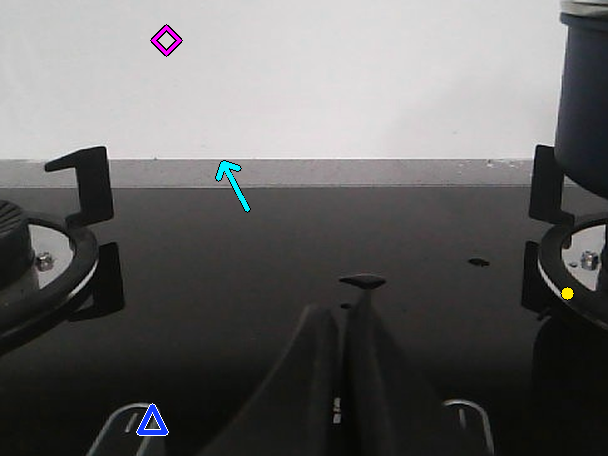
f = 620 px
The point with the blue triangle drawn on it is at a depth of 199 millimetres.
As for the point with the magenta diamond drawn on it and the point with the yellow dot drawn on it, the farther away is the point with the magenta diamond drawn on it.
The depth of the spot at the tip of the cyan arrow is 584 millimetres.
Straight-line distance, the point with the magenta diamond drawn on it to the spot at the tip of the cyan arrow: 122 millimetres.
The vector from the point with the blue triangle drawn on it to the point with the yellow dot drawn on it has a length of 220 millimetres.
